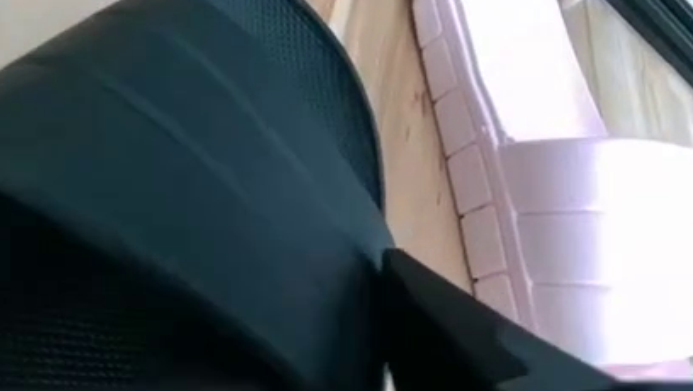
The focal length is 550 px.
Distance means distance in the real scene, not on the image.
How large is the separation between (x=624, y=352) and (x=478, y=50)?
11.7cm

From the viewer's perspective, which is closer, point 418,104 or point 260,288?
point 260,288

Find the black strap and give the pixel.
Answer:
(78, 213)

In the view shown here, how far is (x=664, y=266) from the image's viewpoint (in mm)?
189

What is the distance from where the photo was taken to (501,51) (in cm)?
22.5

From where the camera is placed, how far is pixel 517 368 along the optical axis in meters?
0.065

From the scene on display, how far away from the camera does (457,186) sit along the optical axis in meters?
0.215

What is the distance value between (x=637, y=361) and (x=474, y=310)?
0.410ft

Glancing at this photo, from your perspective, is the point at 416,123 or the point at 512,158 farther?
the point at 416,123

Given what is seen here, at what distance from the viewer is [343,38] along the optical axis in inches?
8.28

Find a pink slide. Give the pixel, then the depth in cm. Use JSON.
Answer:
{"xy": [537, 111], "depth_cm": 22.1}

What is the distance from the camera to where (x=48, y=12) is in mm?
136

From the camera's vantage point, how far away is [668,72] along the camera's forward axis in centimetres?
45.4

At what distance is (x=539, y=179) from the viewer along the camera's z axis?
0.620 ft

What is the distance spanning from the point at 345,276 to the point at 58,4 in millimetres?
109

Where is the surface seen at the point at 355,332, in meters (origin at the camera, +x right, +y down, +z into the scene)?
(0.001, 0.023, 0.092)

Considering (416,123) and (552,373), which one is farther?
(416,123)

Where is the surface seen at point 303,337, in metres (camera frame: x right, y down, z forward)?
(-0.007, 0.021, 0.082)

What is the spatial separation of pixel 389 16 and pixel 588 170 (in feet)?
0.340
